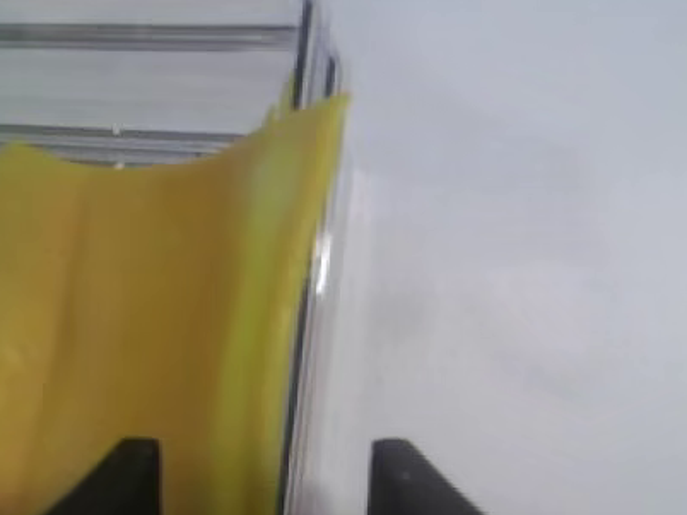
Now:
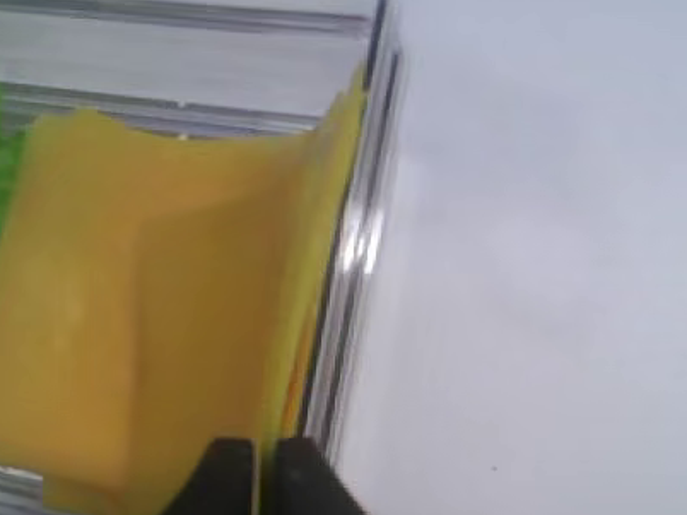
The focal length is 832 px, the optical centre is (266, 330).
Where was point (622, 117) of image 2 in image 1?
[580, 113]
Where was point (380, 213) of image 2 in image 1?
[328, 234]
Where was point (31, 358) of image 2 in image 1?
out of view
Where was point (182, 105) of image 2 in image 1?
[116, 132]
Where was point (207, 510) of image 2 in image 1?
on the gripper
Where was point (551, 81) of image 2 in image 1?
[502, 82]
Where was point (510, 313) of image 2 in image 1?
[479, 328]
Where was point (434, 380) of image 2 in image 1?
[405, 405]
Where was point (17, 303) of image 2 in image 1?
out of view
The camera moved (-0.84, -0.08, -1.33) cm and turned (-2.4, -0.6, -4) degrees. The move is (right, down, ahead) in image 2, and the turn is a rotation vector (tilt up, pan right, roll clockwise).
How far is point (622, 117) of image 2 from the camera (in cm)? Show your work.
Same point in image 1: (580, 113)
Lens distortion: small
With the camera's turn undone = (580, 113) rotated by (2.4, 0.6, 4) degrees = (609, 98)
Parallax in y = 98 - 117 = -19 px
Pixels from centre = 98 - 330 = -232 px
Depth = (focal length * move down - pixels from centre * move ahead) / parallax = (832 * (-0.08) - (-232) * (-1.33)) / (-19) = (-66.56 - 308.56) / (-19) = -375.12 / (-19) = 19.7 cm
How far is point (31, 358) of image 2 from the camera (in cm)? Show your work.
Same point in image 1: out of view, so can't triangulate
Estimated depth: about 19.6 cm
